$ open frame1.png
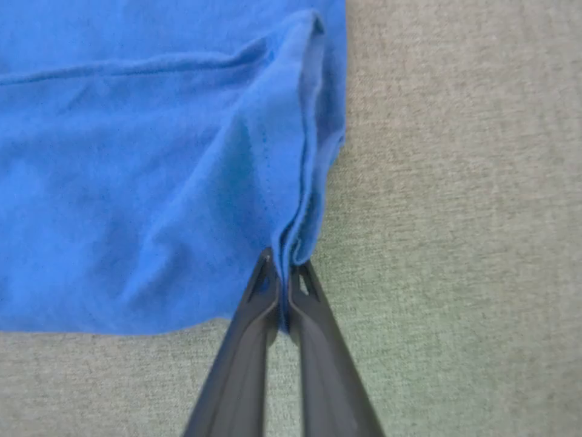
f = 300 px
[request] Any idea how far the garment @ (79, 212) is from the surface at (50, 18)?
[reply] It's about 3.2 in.
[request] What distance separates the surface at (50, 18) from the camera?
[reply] It's roughly 4.5 in from the lens.
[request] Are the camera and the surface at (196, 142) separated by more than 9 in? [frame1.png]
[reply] no
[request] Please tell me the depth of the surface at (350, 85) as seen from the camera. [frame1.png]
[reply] 4.5 in or so.
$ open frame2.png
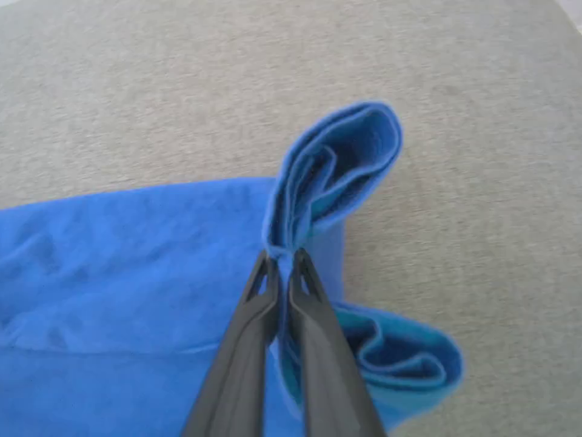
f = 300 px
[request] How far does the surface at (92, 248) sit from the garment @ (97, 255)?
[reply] 0.2 in or so.
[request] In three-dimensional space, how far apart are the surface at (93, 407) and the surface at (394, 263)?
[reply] Just about 6.6 in.
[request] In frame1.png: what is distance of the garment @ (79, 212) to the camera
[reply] It's 4.2 in away.
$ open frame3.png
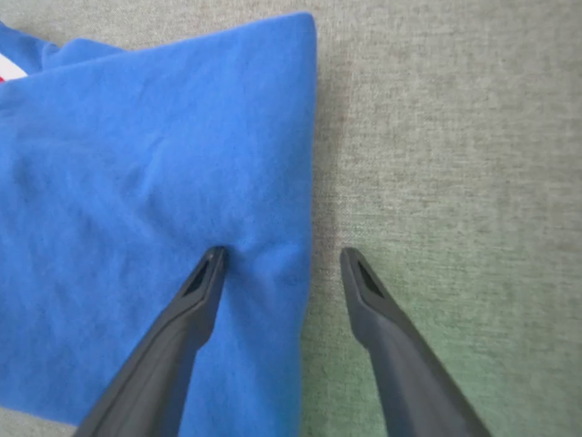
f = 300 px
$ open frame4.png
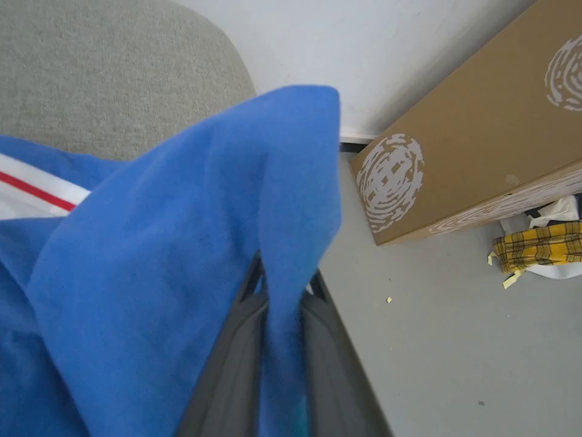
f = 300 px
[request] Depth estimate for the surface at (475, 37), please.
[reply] 21.9 in, roughly.
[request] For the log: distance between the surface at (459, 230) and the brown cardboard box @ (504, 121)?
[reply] Somewhere around 16.6 in.
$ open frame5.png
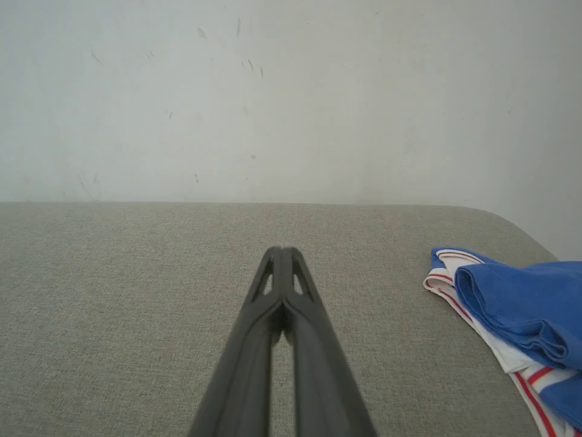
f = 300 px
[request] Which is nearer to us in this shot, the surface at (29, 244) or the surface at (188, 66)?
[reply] It looks like the surface at (29, 244) is nearer.
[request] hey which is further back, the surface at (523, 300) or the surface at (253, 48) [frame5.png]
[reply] The surface at (253, 48) is farther.
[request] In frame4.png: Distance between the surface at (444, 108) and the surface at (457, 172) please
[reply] It comes to 5.0 in.
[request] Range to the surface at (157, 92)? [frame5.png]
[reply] 21.3 in from the camera.
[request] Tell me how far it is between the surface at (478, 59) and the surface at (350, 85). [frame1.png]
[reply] Looks like 2.1 in.
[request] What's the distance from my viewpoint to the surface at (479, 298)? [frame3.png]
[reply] Somewhere near 3.8 in.
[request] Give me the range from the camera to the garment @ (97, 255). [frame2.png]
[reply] It's roughly 6.2 in from the lens.
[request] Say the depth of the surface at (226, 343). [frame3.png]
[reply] Close to 3.9 in.
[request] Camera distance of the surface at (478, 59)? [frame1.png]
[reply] Its depth is about 4.6 in.
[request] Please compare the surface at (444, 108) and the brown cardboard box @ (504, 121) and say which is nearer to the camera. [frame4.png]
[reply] It's the brown cardboard box @ (504, 121).
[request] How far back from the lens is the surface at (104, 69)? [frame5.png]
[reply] Looks like 20.6 in.
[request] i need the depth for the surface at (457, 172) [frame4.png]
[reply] Its depth is about 22.4 in.
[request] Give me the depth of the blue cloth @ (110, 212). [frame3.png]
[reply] Close to 4.0 in.
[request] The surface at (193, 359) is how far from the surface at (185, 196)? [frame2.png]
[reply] Somewhere around 3.3 in.
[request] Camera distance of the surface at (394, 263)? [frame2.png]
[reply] I'd estimate 6.4 in.
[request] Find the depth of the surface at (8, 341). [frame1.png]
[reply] 4.4 in from the camera.
